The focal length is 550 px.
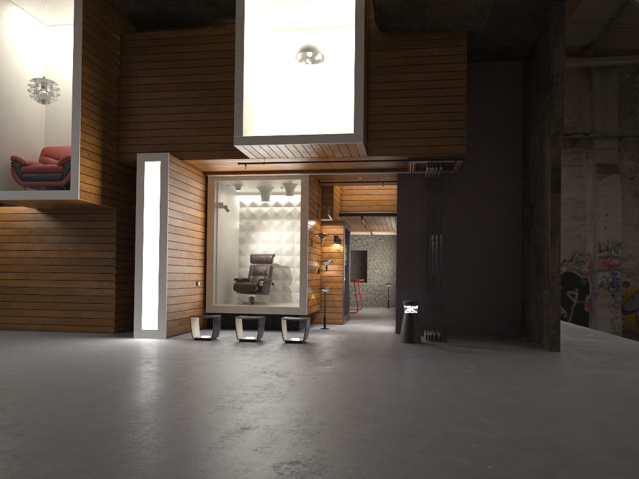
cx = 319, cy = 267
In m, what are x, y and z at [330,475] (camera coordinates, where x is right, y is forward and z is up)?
(0.06, 2.94, -1.11)

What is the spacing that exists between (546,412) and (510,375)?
5.63ft

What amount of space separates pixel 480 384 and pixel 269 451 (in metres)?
2.90

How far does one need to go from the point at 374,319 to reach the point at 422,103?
20.9 feet

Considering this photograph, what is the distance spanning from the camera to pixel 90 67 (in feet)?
29.4

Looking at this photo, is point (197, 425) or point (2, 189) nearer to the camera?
point (197, 425)

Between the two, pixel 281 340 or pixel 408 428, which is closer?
pixel 408 428

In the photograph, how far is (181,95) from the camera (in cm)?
967

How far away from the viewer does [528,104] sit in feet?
31.5

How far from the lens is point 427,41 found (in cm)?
904

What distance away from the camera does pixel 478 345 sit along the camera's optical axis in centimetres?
878

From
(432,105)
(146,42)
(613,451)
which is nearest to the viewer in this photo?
(613,451)

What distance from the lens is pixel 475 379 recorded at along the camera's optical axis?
580cm

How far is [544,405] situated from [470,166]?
646 centimetres

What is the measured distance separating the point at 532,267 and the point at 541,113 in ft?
8.18

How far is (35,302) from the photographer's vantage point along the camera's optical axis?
10016 millimetres

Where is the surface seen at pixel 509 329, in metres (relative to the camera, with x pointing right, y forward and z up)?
(3.48, 10.11, -1.14)

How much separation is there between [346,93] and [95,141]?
442 cm

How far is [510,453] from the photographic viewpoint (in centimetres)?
335

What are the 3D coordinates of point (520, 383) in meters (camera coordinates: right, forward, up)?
(2.03, 5.59, -1.18)

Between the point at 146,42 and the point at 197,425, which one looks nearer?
the point at 197,425

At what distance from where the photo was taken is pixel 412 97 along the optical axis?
358 inches

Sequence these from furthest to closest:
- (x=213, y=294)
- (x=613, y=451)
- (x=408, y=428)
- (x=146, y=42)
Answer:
(x=213, y=294) → (x=146, y=42) → (x=408, y=428) → (x=613, y=451)
